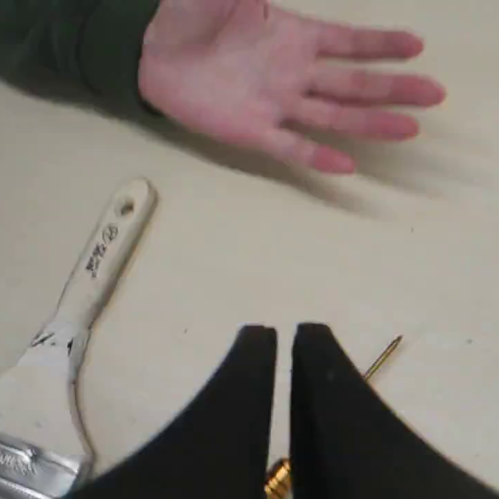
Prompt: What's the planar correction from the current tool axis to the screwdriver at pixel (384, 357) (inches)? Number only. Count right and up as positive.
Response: [+2.1, -4.1]

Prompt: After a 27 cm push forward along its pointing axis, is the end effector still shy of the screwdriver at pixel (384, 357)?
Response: Nope

